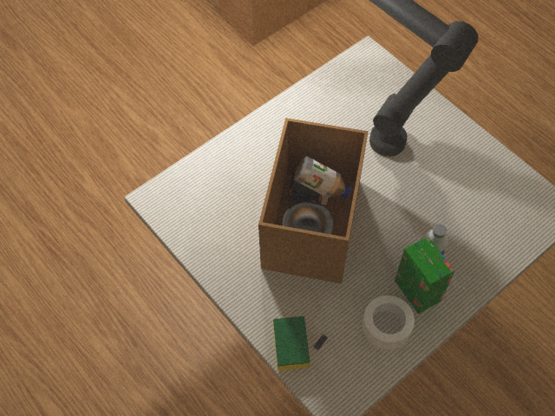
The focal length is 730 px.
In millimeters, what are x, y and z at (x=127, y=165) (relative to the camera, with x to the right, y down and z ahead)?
(-561, -158, 2746)

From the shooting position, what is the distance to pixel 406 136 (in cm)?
195.4

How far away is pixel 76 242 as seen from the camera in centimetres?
258.1

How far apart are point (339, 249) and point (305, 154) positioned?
1.083ft

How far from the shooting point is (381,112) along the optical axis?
1.85 meters

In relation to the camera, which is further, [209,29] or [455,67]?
[209,29]

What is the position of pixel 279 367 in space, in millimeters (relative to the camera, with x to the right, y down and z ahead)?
(5, 359, 1646)

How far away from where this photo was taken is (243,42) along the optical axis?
306.0 centimetres

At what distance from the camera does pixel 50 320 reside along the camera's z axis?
2.43 m

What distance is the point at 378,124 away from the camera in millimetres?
1877

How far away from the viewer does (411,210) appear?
1.88m

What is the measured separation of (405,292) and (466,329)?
2.499ft

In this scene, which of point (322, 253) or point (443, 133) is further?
point (443, 133)

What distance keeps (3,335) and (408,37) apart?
1953 mm

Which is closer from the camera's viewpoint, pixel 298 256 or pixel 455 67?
pixel 455 67

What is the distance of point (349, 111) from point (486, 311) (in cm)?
88.5

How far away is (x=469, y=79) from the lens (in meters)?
2.95
